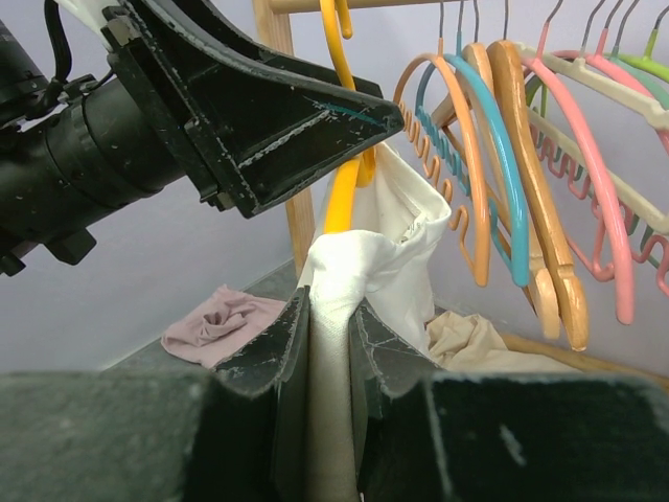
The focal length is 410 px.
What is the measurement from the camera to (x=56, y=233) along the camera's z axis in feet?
0.709

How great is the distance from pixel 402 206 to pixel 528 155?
7.06 inches

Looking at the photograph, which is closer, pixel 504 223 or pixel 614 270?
pixel 614 270

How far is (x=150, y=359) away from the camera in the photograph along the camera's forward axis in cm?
78.1

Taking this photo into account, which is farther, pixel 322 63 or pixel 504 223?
pixel 322 63

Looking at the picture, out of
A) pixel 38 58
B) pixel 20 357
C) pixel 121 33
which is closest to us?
pixel 121 33

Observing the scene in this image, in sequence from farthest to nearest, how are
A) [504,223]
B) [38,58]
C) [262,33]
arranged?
[38,58], [262,33], [504,223]

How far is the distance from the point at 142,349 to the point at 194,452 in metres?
0.876

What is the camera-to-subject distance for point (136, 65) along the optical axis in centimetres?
16.2

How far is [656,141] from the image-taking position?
47.8 centimetres

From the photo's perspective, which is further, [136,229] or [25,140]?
[136,229]

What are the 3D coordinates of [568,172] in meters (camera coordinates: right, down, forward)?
(0.235, -0.081, 0.407)

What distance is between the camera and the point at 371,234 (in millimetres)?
139

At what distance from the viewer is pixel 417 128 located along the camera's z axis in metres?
0.482

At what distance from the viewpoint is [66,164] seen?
0.194 metres

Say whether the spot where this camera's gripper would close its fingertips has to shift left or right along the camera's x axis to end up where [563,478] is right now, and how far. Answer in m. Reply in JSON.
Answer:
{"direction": "right", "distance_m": 0.019}

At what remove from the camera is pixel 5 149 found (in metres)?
0.197

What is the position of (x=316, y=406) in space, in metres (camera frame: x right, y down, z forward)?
(-0.005, 0.041, 0.108)

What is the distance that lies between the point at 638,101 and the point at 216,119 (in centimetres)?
28.5

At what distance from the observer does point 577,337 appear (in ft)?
0.899

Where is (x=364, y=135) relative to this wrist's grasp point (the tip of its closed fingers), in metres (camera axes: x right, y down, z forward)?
(0.016, -0.071, 0.040)

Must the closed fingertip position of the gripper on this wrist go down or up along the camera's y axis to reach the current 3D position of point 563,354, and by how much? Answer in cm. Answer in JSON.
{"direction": "down", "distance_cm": 14.4}

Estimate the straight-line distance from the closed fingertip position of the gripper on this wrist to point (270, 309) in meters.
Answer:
0.719

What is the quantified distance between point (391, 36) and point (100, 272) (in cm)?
68.3

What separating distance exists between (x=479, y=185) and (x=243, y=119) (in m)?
0.201

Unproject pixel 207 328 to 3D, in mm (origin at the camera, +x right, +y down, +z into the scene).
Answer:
(-240, 145, 771)

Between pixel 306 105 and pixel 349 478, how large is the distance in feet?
0.474
